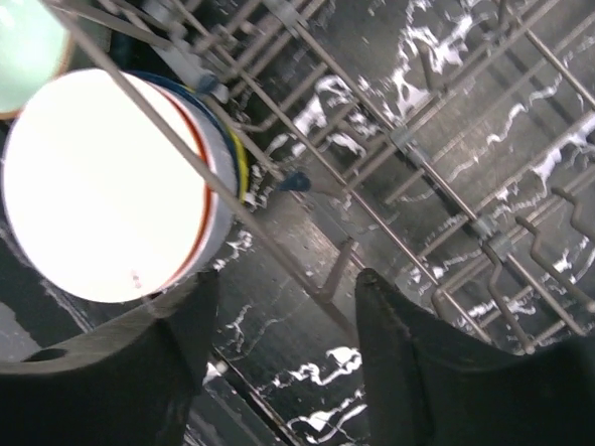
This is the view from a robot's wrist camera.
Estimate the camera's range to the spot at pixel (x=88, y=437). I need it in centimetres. 6.2
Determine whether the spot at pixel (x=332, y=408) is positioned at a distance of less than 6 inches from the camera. No
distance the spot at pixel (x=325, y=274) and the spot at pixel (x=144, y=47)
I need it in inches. 7.9
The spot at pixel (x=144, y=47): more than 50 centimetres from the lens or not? No
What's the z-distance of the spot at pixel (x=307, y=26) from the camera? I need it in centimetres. 29.5
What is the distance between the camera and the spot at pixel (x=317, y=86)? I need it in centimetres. 30.1
